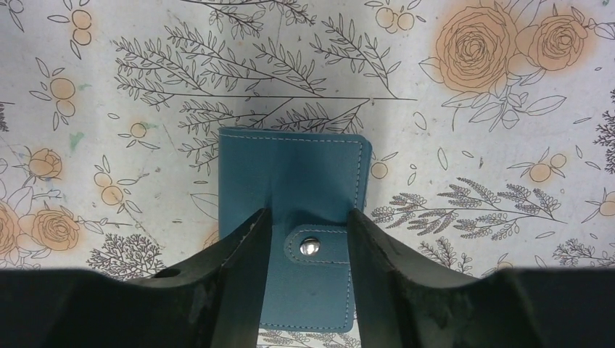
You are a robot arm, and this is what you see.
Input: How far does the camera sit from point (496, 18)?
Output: about 15.2 cm
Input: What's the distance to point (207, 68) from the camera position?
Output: about 15.9 cm
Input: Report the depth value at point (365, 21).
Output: about 15.3 cm
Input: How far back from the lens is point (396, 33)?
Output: about 15.4 cm
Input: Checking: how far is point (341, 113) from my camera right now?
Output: about 16.4 cm
